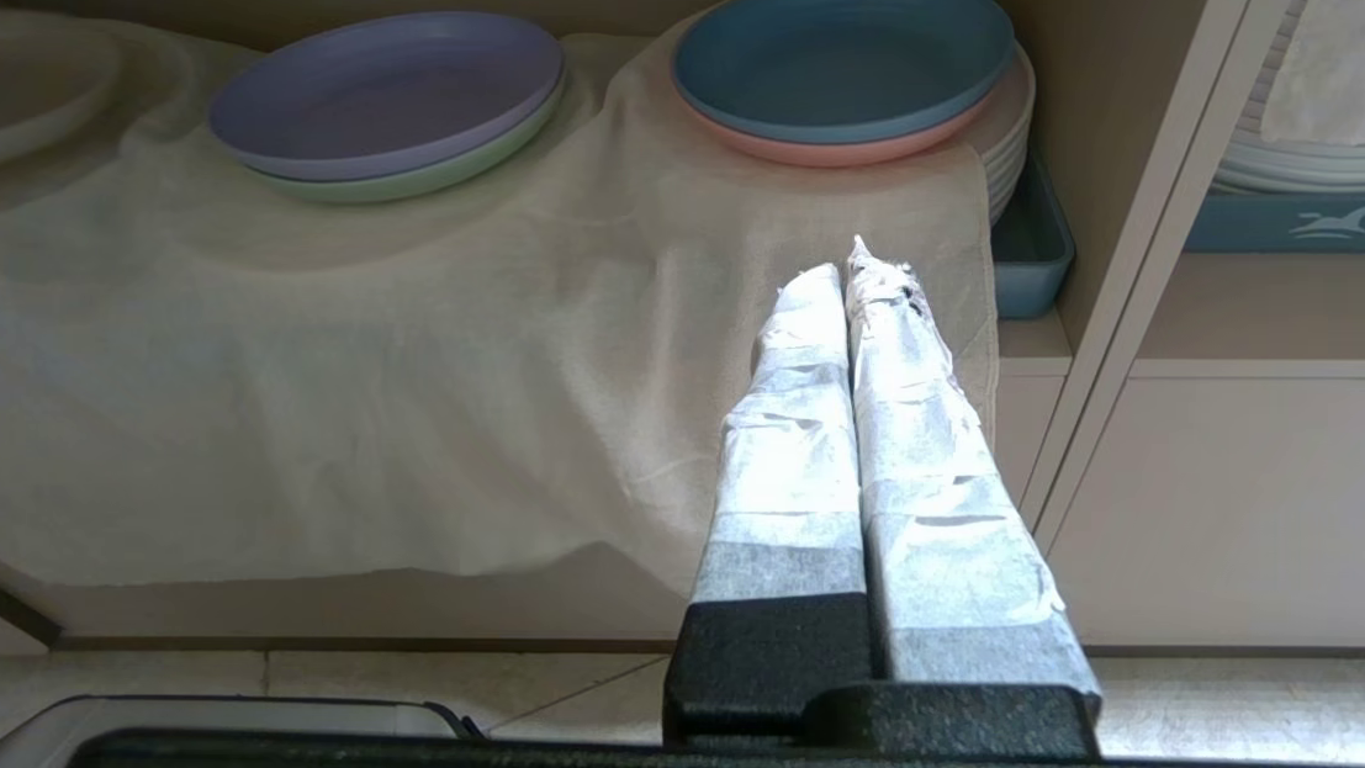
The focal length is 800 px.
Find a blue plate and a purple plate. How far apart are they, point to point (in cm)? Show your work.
Blue plate: pixel (844, 57), depth ≈ 50.1 cm
Purple plate: pixel (395, 91), depth ≈ 49.5 cm
Gap in the image plane ≈ 28.3 cm
Depth gap = 50.1 − 49.5 = 0.6 cm
Total distance = √(gap in the image plane² + depth gap²) = √(28.3² + 0.6²) = 28.3 cm
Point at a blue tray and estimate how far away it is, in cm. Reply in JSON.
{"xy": [1030, 236], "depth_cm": 45.6}
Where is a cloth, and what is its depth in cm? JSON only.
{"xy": [317, 390], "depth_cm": 41.8}
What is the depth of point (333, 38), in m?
0.51
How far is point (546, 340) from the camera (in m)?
0.40
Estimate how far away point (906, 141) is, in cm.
39.9
